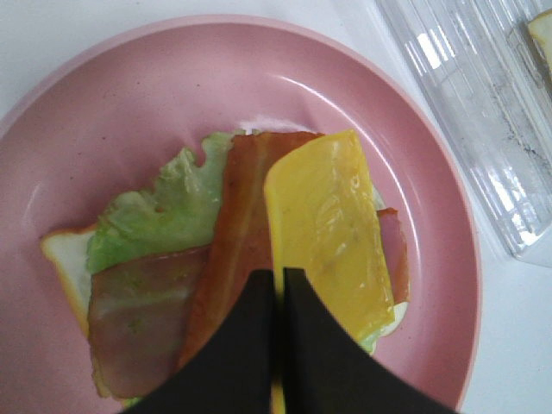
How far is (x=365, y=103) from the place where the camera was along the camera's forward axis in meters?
0.195

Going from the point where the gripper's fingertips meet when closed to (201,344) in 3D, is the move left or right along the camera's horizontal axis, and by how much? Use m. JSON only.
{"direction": "left", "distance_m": 0.024}

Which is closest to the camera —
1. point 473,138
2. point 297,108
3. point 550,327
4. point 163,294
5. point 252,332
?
point 252,332

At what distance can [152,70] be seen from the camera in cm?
16.1

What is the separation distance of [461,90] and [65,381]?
0.237m

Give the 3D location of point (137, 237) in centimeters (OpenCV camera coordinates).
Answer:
(-4.6, 1.7, 14.4)

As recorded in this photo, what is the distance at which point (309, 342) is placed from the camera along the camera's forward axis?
80mm

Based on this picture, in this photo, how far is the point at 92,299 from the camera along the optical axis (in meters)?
0.137

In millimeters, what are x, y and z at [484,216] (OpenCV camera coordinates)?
(121, 16, 248)

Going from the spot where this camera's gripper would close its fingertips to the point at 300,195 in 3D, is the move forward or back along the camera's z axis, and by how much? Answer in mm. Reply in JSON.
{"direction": "forward", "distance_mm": 25}

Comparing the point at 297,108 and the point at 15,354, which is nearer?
the point at 15,354

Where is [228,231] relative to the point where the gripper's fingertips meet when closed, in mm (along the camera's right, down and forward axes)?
(-16, -17, 26)

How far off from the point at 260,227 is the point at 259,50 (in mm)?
75

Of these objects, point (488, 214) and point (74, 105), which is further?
point (488, 214)

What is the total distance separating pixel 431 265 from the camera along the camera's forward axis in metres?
0.210

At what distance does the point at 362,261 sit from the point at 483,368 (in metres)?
0.136

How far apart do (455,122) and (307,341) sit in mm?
197

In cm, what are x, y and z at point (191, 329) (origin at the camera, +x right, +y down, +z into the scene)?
(-2.7, 4.6, 14.0)

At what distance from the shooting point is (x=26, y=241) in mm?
147

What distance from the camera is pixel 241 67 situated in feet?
0.585

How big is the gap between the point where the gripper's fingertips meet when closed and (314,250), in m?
0.033

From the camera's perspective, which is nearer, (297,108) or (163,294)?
(163,294)

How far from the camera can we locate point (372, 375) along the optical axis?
69 millimetres

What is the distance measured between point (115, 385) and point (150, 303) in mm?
27

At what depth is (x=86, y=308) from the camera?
0.457ft

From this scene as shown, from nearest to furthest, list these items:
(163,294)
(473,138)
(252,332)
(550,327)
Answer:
(252,332)
(163,294)
(473,138)
(550,327)

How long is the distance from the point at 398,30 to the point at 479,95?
5.6cm
